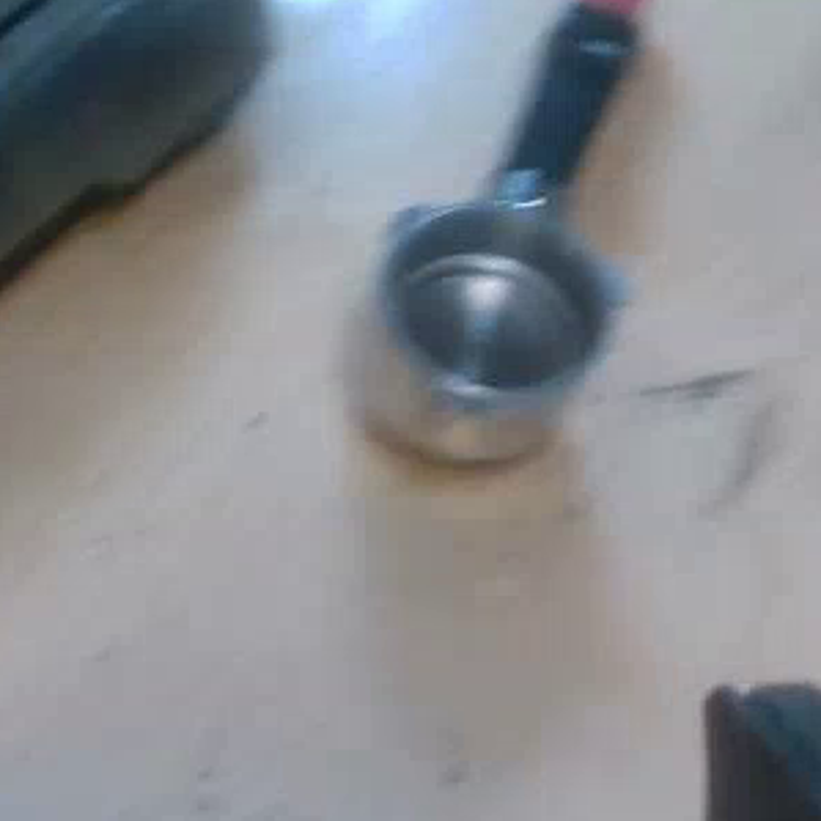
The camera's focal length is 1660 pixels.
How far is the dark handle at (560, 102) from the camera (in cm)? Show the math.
True size ≈ 2.1 cm
Opposite edges: (533, 89), (599, 122)
Size in pixels = √((599 - 533)² + (122 - 89)²) = 74 px
Depth = focal length · true size / size in pixels = 1660 · 2.1 / 74 = 47.1 cm
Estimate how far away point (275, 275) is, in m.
0.461
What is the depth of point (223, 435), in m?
0.429
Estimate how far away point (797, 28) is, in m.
0.532
